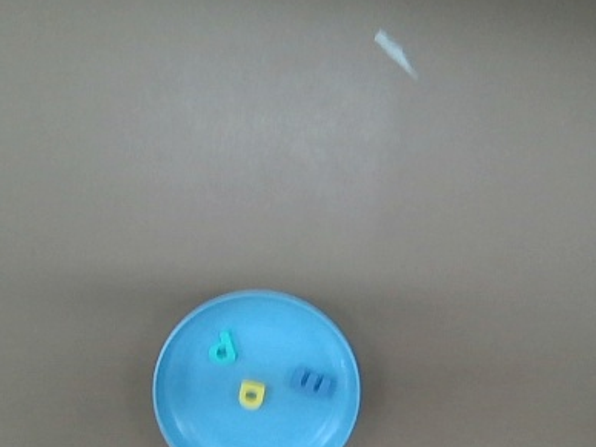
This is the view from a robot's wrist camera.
What is the distance between the camera and point (168, 375)? Tell me briefly. -> 21.9 inches.
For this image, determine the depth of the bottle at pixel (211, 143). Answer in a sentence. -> No bottle in view, so I can't say.
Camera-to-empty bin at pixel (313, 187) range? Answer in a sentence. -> I don't see any empty bin in this image.
Point to a blue plate. -> (194, 421)
